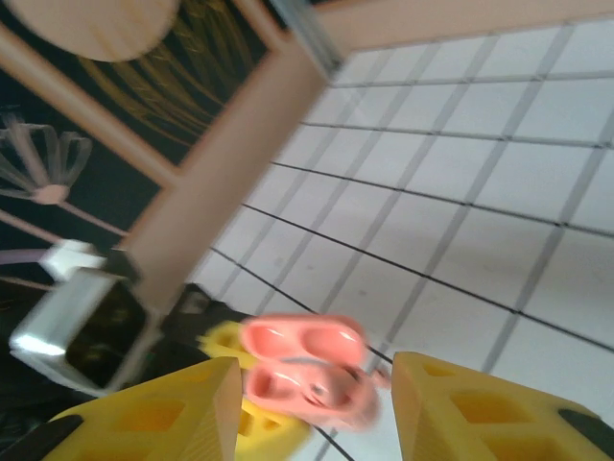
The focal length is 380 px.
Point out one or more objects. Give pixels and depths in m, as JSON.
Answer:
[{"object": "blurred case", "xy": [307, 370], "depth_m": 0.159}]

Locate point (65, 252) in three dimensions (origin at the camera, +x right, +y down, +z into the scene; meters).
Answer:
(-0.120, 0.009, 0.188)

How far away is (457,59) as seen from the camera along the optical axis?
0.591 meters

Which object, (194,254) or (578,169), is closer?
(578,169)

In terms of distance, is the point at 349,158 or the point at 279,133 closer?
the point at 349,158

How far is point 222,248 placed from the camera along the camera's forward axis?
2.251 feet

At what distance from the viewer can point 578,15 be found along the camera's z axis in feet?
1.600

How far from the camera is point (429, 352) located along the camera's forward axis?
377mm

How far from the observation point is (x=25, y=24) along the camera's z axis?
0.523m

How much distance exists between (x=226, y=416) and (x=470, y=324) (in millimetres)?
343

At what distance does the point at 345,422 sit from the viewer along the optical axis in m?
0.150

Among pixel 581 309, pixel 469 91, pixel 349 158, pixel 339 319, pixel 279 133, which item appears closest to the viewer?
pixel 339 319

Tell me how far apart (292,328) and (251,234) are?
0.500 m

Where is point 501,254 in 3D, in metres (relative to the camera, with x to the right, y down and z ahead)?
(0.200, 0.021, 0.388)

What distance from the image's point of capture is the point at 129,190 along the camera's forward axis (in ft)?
2.174

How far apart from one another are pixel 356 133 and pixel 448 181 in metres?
0.216

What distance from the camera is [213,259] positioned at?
68.3 centimetres

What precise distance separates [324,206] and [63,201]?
16.48 inches
